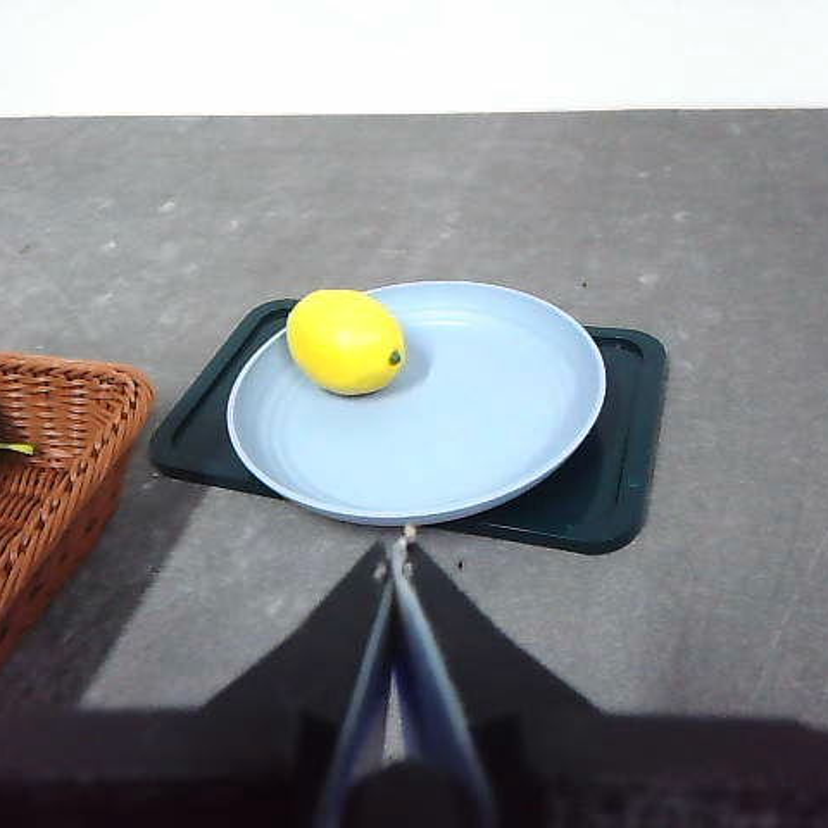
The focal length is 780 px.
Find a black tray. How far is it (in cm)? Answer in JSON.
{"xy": [585, 509], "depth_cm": 36.2}
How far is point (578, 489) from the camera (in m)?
0.37
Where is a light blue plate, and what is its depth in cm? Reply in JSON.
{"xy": [494, 397], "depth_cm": 42.2}
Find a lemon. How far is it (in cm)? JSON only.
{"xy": [344, 337], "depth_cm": 40.8}
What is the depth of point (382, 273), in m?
0.55
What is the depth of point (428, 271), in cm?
54.4
